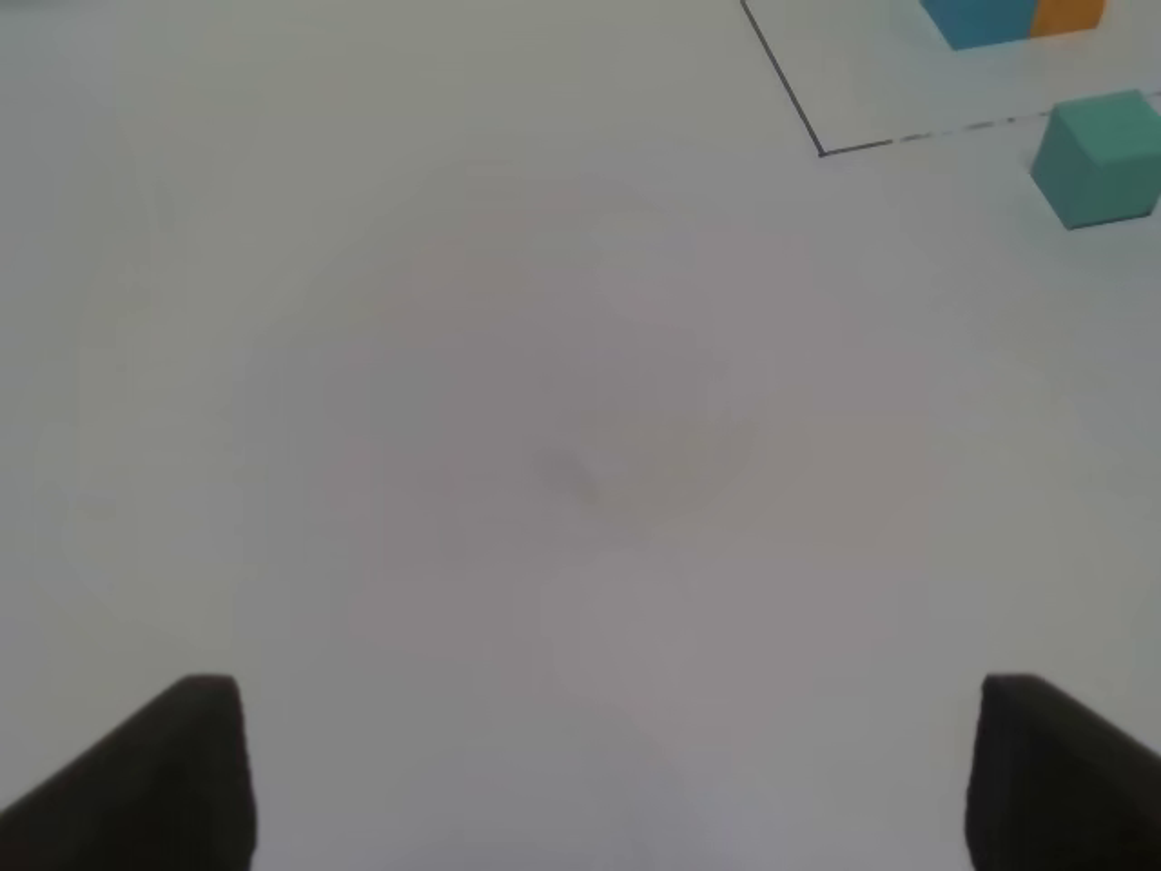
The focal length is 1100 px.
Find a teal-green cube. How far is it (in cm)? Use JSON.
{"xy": [1098, 162], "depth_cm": 46.6}
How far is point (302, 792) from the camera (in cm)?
34.9
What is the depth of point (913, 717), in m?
0.360
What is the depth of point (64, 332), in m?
0.468
